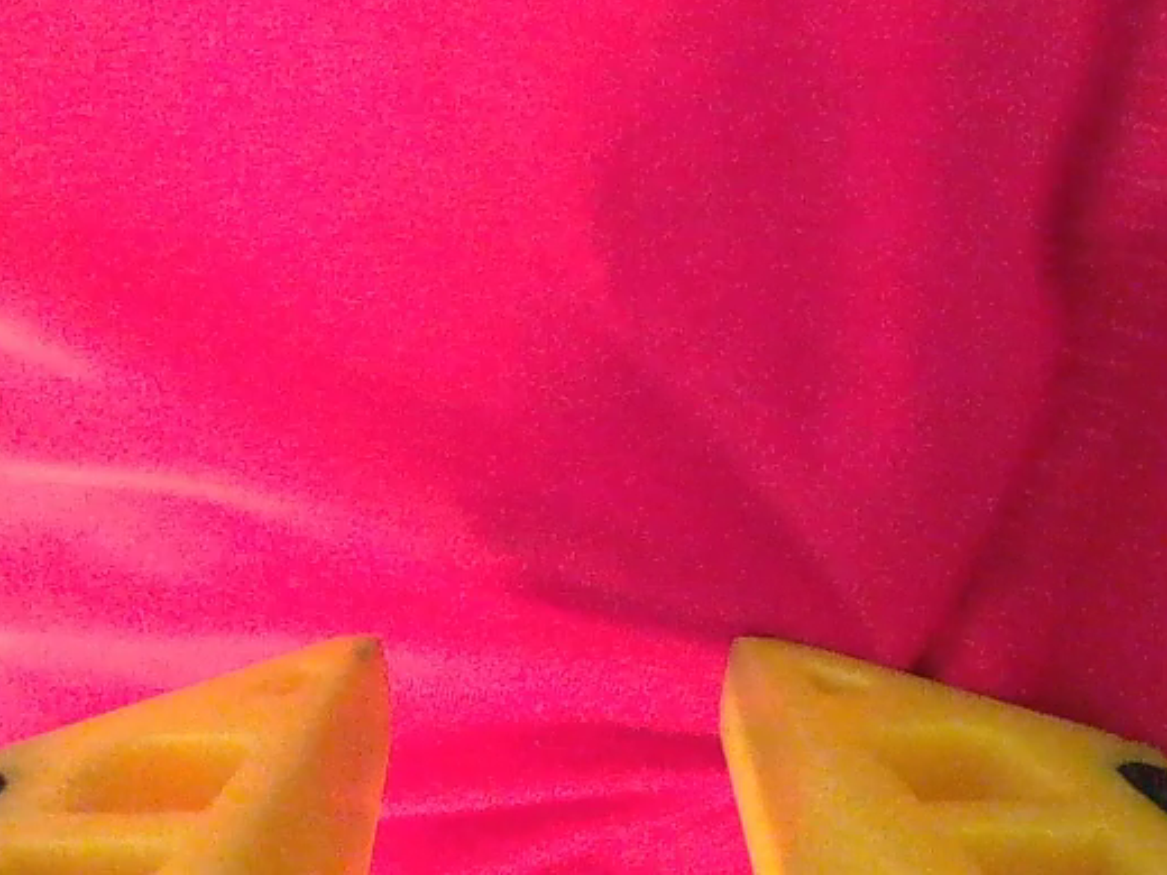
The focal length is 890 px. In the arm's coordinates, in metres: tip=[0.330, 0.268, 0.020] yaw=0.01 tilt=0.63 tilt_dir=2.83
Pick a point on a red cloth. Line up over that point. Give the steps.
Red cloth: pixel (555, 245)
Going straight down, the gripper lands at: (595, 660)
Gap right in the image: about -0.004 m
Gap up in the image: about 0.045 m
Image right, in the arm's axes = (cos(yaw), sin(yaw)) = (cos(0.01), sin(0.01)) = (1.000, 0.010)
Image up, in the arm's axes = (-sin(yaw), cos(yaw)) = (-0.010, 1.000)
Move = gap right * image right + gap up * image up = -0.004 * (1.000, 0.010) + 0.045 * (-0.010, 1.000) = (-0.004, 0.045) m
Goal = tip + move = (0.330, 0.268) + (-0.004, 0.045) = (0.326, 0.313) m
Length of the move = sqrt((-0.004)^2 + 0.045^2) = 0.045 m
Lined up before the move (within 0.02 m)? 0.045 >= 0.02, so no
